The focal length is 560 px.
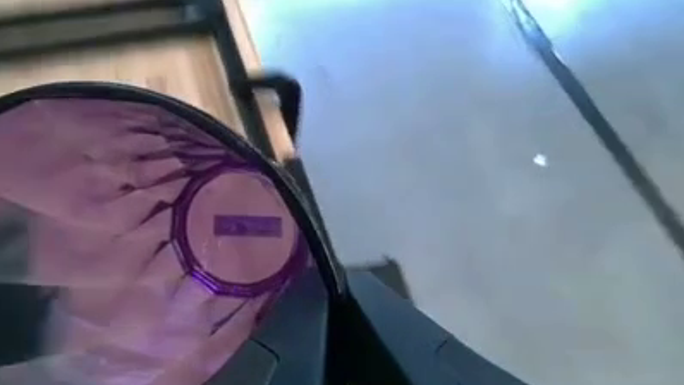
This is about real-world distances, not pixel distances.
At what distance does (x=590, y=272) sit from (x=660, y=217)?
338 mm

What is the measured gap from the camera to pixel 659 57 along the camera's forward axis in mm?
2168

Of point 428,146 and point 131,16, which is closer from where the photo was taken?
point 131,16

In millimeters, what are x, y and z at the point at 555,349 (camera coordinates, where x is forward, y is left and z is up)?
(1450, -533, -396)

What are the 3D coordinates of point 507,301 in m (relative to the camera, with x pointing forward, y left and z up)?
(1.501, -0.429, -0.286)

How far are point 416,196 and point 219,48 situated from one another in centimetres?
105.4

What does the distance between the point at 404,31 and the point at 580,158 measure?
736mm

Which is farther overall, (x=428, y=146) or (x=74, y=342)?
(x=428, y=146)

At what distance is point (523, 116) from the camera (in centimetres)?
189.2

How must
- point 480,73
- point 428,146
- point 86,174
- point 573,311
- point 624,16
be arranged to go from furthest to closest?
point 624,16 > point 480,73 > point 428,146 > point 573,311 > point 86,174

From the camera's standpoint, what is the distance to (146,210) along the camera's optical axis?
0.130m

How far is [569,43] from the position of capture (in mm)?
2136

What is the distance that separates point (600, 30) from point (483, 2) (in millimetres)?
449

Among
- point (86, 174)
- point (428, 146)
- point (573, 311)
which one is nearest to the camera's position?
point (86, 174)

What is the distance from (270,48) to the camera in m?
1.889

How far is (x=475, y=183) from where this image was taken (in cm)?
170.5

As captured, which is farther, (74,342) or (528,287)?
(528,287)

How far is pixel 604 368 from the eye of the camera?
1.443 m

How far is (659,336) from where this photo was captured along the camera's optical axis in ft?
4.999

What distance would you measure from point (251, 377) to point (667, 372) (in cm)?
168.4

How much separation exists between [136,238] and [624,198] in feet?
6.123

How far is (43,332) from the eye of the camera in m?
0.128

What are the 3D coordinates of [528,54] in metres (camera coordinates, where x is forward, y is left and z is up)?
(2.073, -0.661, 0.496)
